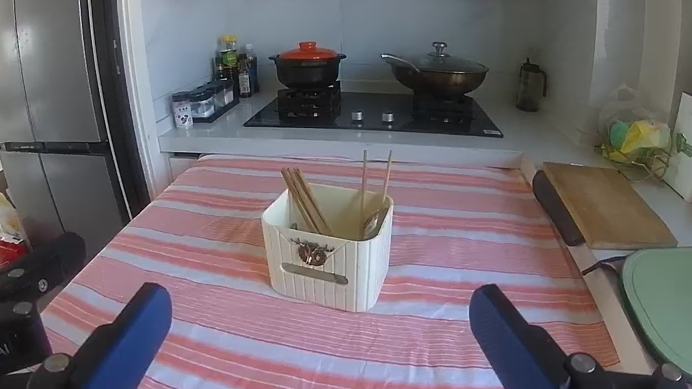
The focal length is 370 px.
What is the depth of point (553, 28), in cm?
99.5
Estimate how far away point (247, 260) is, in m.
0.587
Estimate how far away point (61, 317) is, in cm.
44.0
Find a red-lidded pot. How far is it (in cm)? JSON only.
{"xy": [308, 64], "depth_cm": 108.9}
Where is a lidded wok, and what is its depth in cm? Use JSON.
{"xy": [438, 73], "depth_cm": 96.3}
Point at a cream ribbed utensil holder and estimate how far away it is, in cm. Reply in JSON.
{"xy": [329, 262], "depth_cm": 45.5}
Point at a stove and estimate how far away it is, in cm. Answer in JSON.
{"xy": [373, 114], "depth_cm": 110.3}
